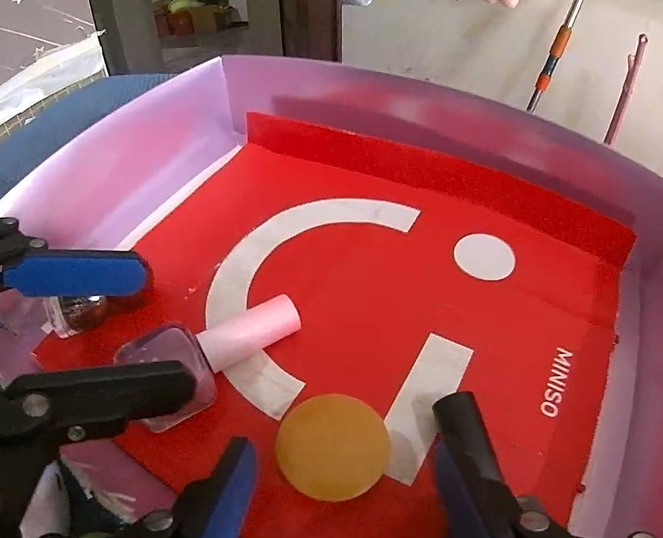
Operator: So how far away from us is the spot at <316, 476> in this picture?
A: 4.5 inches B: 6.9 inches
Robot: A: 4.5 inches
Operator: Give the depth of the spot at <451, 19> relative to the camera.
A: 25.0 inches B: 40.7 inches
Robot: B: 40.7 inches
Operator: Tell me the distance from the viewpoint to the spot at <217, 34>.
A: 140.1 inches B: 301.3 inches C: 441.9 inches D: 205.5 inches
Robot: A: 140.1 inches
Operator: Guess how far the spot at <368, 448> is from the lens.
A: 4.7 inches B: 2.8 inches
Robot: A: 4.7 inches
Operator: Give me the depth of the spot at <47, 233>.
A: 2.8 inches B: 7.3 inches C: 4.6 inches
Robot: B: 7.3 inches
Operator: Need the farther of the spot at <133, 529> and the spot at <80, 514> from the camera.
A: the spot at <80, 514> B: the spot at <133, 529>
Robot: A: the spot at <80, 514>
